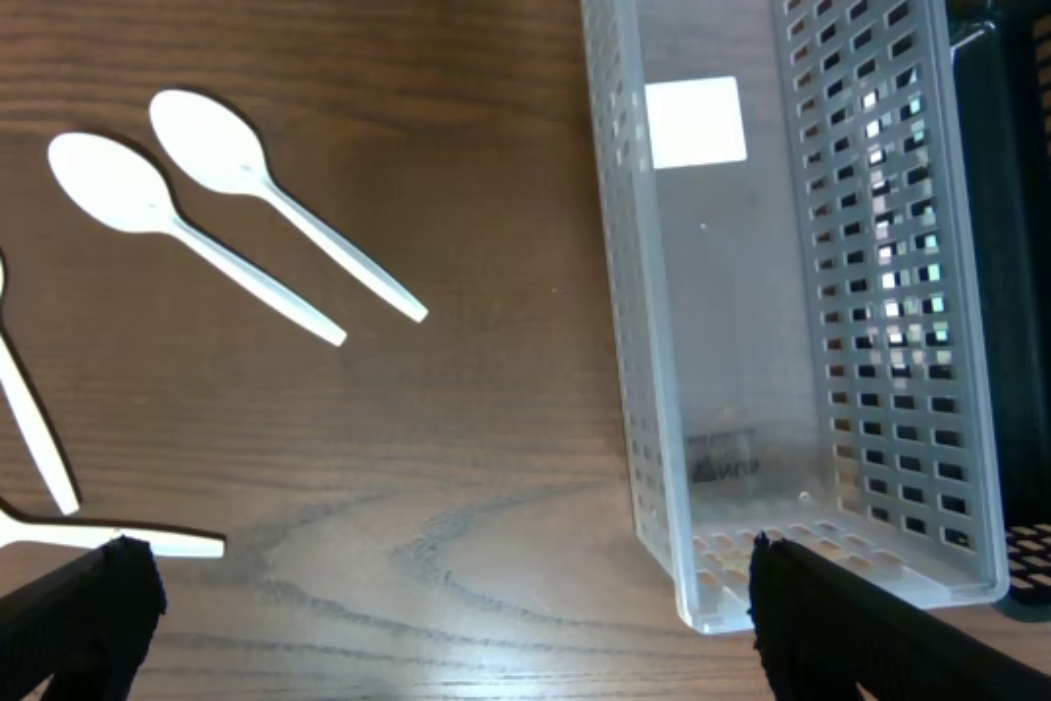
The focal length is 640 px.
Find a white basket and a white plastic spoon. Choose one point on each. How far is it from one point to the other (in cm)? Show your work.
White basket: pixel (805, 396), depth ~ 33.0 cm
White plastic spoon: pixel (110, 179), depth ~ 31.6 cm
Gap in the image plane ~ 37.2 cm
Depth gap = 33.0 - 31.6 = 1.4 cm
Total distance = sqrt(gap in the image plane**2 + depth gap**2) = sqrt(37.2**2 + 1.4**2) = 37.2 cm
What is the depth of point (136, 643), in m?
0.09
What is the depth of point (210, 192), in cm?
32.1
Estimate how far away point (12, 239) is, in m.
0.32
